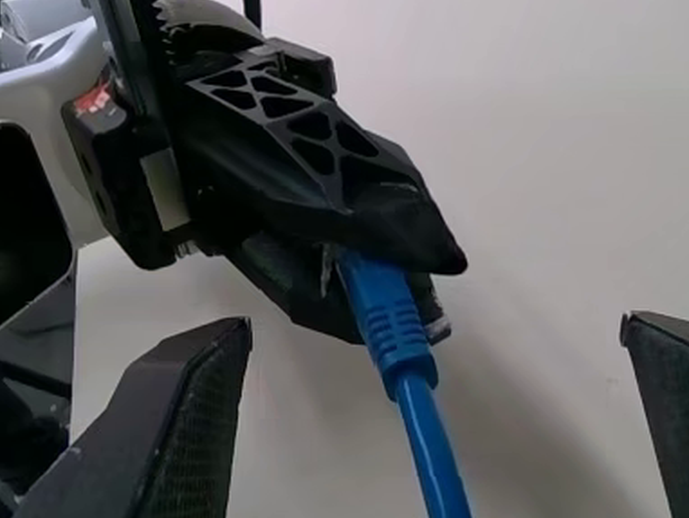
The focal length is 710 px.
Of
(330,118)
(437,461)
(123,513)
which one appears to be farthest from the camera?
(330,118)

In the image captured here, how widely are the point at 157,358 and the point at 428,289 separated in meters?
0.06

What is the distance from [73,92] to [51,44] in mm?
25

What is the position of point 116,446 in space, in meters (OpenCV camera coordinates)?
(-0.021, 0.018, 0.067)

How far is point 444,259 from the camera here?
12.3 centimetres

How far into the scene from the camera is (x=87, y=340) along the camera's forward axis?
31.8cm

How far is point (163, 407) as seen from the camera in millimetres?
72

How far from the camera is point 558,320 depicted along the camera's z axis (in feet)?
0.76

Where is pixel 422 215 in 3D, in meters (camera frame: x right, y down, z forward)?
(0.014, -0.007, 0.124)

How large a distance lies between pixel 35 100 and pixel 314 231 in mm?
99

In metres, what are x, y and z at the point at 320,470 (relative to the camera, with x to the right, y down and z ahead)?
(-0.008, 0.066, 0.222)

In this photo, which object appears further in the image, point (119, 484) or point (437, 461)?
point (437, 461)

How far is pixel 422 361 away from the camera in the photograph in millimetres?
116

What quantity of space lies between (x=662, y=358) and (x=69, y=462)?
2.78 inches

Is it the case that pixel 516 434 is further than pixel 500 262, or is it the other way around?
pixel 500 262

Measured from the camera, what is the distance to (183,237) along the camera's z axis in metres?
0.18

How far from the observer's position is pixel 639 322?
0.10 m

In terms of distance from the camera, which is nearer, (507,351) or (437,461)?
(437,461)

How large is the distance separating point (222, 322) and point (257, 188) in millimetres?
46

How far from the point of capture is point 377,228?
0.402 feet

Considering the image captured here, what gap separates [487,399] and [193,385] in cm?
15.9

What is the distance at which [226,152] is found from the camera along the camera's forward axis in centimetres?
14.9

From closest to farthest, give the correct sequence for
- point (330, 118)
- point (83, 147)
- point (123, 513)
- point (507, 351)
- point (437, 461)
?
point (123, 513)
point (437, 461)
point (330, 118)
point (83, 147)
point (507, 351)
